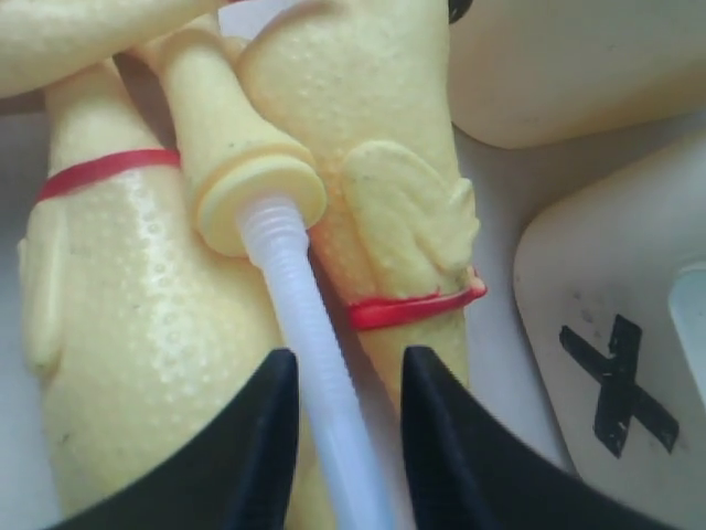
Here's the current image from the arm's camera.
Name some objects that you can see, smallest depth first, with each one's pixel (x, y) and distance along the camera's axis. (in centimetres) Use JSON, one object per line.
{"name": "yellow rubber chicken", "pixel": [44, 42], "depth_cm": 16.7}
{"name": "white plastic container", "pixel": [610, 277], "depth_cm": 20.4}
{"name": "white plastic container", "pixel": [524, 74], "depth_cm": 22.7}
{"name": "white plastic container", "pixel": [511, 187], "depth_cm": 29.1}

